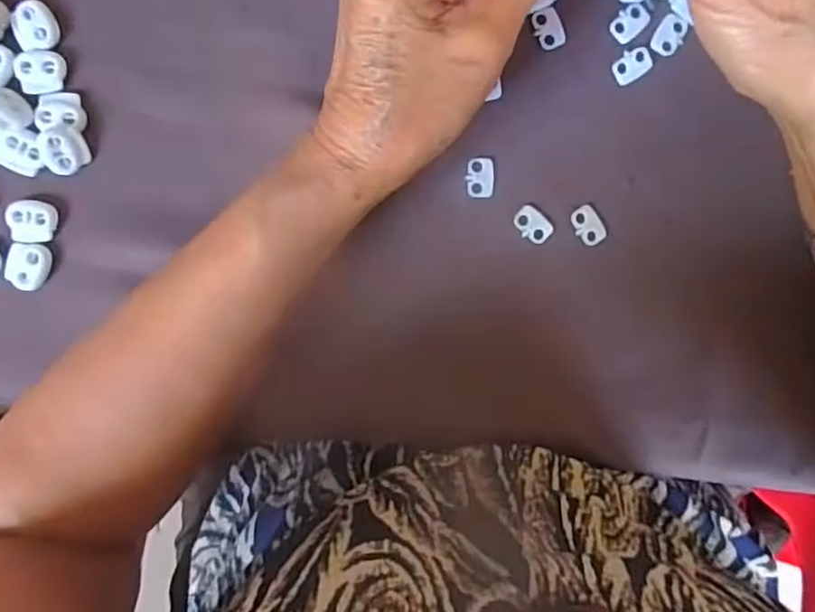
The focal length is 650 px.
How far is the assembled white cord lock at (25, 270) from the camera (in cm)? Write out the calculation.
Edge pixels: (4, 268), (52, 268)
Physical span ≈ 2.2 cm
Span in the image = 52 - 4 = 48 px
Depth = focal length × physical span / span in the image = 650 × 2.2 / 48 = 29.8 cm
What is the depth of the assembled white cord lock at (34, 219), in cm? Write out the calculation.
Edge pixels: (5, 221), (59, 221)
Physical span ≈ 2.5 cm
Span in the image = 59 - 5 = 54 px
Depth = focal length × physical span / span in the image = 650 × 2.5 / 54 = 30.1 cm
